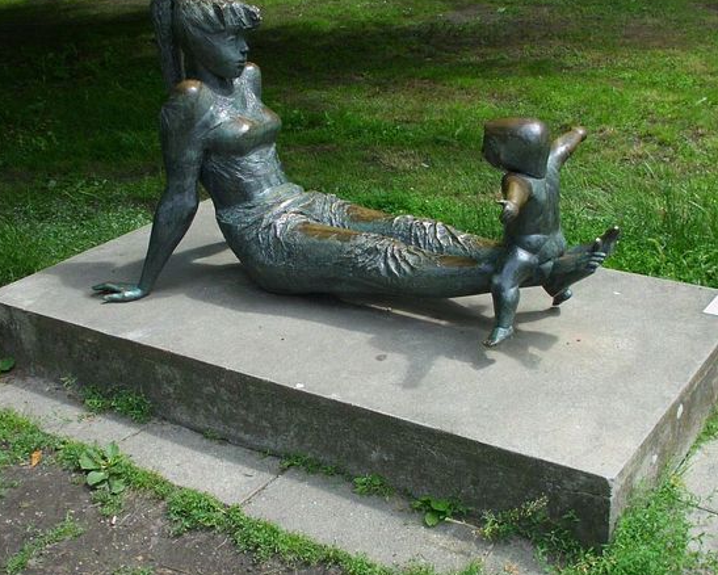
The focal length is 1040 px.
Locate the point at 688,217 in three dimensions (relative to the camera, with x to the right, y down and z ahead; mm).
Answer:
(1844, -393, 5824)

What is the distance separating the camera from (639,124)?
838cm

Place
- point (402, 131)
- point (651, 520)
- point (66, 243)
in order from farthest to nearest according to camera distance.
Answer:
point (402, 131) > point (66, 243) > point (651, 520)

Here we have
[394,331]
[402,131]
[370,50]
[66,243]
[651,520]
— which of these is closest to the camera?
[651,520]

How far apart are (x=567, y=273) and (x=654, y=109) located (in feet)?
17.2

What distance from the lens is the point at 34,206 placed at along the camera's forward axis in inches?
286

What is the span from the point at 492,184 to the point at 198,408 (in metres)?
3.57

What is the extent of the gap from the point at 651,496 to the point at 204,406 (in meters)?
1.81

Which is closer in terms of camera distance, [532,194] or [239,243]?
[532,194]

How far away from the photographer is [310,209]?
4698 millimetres

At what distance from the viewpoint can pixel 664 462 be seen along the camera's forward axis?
3.79 metres

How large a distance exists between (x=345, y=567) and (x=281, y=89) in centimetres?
719

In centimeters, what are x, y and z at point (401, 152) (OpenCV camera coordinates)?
(33, -104, 811)

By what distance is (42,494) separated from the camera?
407 cm

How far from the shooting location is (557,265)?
12.9ft

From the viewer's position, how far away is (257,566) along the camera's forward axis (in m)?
3.57

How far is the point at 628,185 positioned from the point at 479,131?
1802 millimetres

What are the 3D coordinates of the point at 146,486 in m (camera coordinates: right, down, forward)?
(-0.83, 0.77, 4.04)

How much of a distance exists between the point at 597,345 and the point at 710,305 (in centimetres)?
69

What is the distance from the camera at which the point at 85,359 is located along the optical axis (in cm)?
465

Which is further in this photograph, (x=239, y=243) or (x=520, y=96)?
(x=520, y=96)

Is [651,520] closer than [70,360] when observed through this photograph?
Yes

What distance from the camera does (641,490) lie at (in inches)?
141
